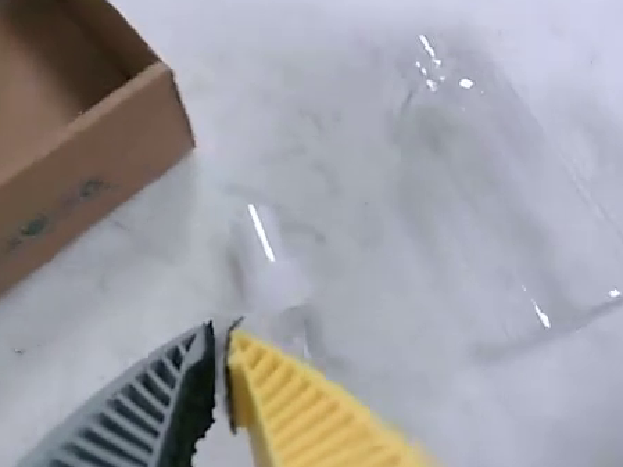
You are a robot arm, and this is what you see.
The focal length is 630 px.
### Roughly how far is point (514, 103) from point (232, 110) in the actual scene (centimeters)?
10.5 cm

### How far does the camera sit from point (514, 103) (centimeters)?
23.6 cm

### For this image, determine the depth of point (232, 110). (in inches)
9.6 in

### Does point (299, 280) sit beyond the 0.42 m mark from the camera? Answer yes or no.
No

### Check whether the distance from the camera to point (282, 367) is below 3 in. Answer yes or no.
No

